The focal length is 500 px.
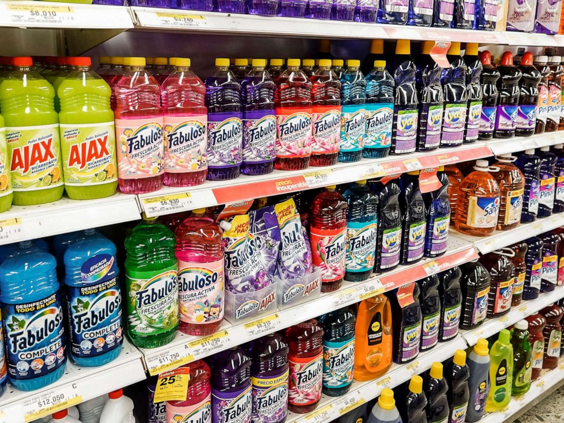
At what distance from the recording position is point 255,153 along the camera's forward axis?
59.0 inches

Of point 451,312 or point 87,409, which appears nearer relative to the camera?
point 87,409

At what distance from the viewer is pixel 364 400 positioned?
74.7 inches

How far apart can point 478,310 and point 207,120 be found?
1567 millimetres

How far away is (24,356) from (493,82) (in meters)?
2.02

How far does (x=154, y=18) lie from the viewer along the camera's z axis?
1133 mm

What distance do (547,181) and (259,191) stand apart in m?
1.74

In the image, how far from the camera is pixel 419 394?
2.01 m

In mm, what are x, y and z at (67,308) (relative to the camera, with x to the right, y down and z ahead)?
(-547, 247, 1249)

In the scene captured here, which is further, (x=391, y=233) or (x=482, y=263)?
(x=482, y=263)

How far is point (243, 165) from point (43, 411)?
0.84 meters

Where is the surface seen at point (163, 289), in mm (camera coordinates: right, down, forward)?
(-322, 211, 1345)

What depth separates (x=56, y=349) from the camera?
120cm

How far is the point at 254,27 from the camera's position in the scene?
1.30m

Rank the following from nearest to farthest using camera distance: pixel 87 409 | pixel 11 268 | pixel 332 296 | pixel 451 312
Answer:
1. pixel 11 268
2. pixel 87 409
3. pixel 332 296
4. pixel 451 312

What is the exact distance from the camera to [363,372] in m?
1.94

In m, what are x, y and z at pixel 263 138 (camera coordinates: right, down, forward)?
(-0.06, -0.22, 1.49)

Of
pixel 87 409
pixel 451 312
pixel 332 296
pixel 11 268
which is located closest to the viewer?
pixel 11 268

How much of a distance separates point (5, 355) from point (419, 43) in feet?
5.92

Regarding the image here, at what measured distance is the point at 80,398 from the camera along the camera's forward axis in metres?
1.21

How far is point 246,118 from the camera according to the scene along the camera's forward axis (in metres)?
1.46

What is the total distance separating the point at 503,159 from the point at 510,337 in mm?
863

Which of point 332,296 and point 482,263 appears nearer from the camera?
point 332,296
